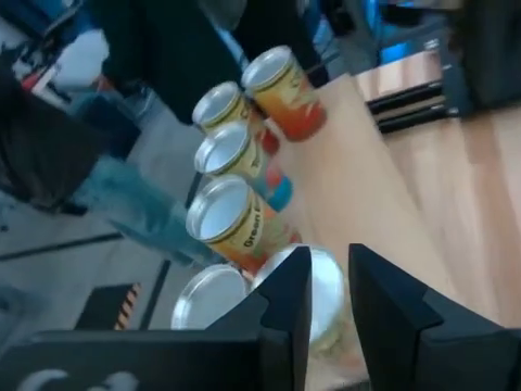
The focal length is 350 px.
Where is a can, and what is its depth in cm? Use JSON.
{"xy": [276, 83], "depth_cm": 38.4}
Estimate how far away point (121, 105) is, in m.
3.127
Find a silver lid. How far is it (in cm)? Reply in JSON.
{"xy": [225, 142], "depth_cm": 36.2}
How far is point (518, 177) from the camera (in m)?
0.427
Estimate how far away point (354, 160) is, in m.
0.378
